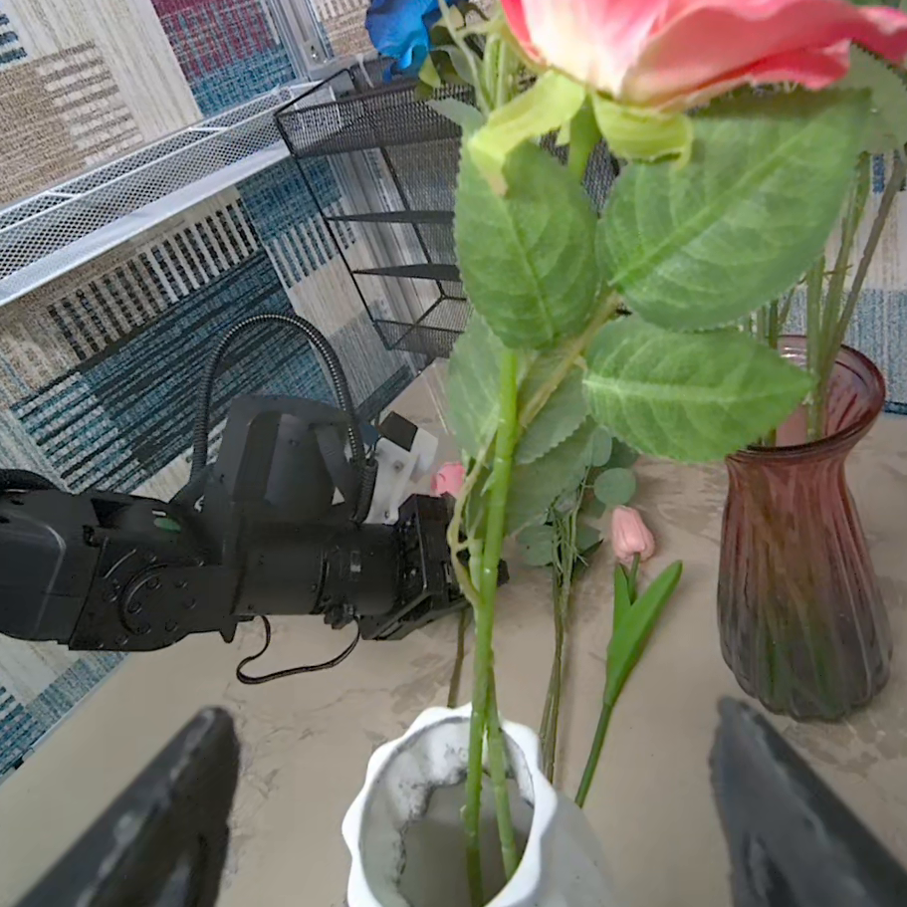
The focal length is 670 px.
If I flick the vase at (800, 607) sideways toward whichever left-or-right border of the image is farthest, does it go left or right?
left

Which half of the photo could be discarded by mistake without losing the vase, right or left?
left

